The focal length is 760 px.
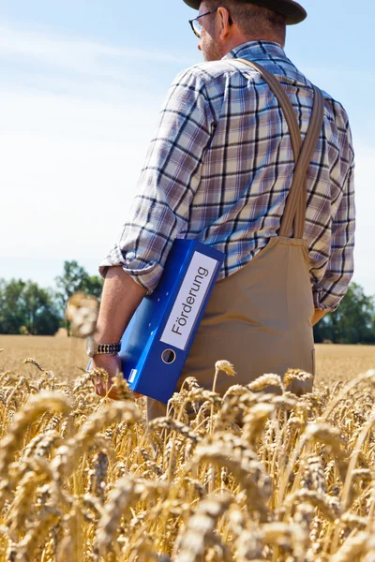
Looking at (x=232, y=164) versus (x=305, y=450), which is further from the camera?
(x=232, y=164)

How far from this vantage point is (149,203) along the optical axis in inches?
116

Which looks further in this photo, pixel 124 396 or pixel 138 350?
pixel 138 350

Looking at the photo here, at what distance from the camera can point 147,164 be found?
304 cm

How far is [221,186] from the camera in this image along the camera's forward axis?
302 centimetres

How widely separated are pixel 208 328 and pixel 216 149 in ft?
2.33

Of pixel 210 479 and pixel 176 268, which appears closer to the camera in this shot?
pixel 210 479

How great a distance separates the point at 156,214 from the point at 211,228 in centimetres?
23

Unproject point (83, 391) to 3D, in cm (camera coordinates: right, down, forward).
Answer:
(-49, 53, 360)

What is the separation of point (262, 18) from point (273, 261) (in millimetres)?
1100

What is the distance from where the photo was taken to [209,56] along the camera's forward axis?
11.1 feet

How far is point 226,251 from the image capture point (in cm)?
296

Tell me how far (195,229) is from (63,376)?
9.80 metres

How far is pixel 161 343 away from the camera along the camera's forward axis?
2887 mm

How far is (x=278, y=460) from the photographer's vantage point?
6.63 feet

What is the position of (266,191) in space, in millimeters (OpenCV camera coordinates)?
(316, -358, 3033)

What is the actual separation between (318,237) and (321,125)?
477 mm

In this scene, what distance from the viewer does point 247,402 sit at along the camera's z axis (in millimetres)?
1588

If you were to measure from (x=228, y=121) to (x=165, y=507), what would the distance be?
201 cm

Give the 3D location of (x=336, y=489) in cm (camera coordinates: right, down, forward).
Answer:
(41, 57, 208)

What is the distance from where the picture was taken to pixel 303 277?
318cm
